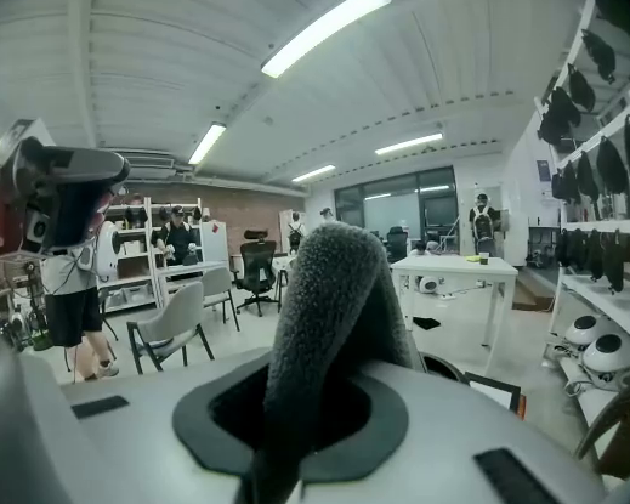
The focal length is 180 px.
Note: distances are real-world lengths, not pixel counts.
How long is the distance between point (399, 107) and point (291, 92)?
63.75 inches

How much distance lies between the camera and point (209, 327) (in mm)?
1967

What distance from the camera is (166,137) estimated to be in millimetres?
2169

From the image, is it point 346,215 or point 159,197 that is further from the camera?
point 346,215

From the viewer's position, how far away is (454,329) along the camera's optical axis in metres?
1.555

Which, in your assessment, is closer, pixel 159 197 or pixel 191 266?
pixel 191 266

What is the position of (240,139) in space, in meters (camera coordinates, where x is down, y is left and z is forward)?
(-2.033, 1.280, 2.829)

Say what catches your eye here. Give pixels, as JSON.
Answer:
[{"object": "dark grey fluffy cloth", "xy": [335, 295]}]

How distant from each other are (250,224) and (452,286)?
4775mm

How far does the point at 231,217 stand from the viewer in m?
4.323

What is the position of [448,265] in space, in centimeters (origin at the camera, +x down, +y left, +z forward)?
(8.4, -91.2, 111.7)

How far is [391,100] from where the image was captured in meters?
2.120

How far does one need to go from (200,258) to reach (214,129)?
2421 millimetres

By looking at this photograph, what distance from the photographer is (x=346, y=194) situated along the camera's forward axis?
5.270 metres

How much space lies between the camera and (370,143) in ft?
11.318

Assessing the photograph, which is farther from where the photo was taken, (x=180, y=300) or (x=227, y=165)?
(x=227, y=165)

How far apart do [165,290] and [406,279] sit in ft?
13.276

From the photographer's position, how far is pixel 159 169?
102.81 inches
